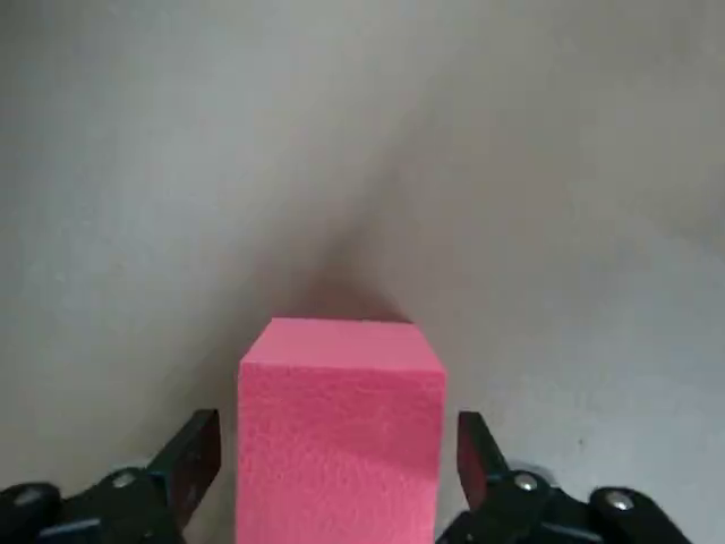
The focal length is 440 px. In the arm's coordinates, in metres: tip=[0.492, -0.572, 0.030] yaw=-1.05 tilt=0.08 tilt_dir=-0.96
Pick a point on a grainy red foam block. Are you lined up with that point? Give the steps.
Grainy red foam block: pixel (341, 431)
Spot straight below the gripper: (341, 420)
Gap right in the picture ≈ 0.000 m
Gap up in the picture ≈ 0.016 m, ignoring height (the point only appears below the landing spot because of the viewpoint)
Picture right, in the arm's axes = (cos(yaw), sin(yaw)) = (cos(-1.05), sin(-1.05)) = (0.498, -0.867)
Picture up, in the arm's axes = (-sin(yaw), cos(yaw)) = (0.867, 0.498)
Move = gap right × picture right + gap up × picture up = 0.000 × (0.498, -0.867) + 0.016 × (0.867, 0.498) = (0.014, 0.008) m
Goal = tip + move = (0.492, -0.572) + (0.014, 0.008) = (0.506, -0.564) m
Distance to move = √(0.014² + 0.008²) = 0.016 m
Lined up (within 0.02 m)? 0.016 < 0.02, so yes
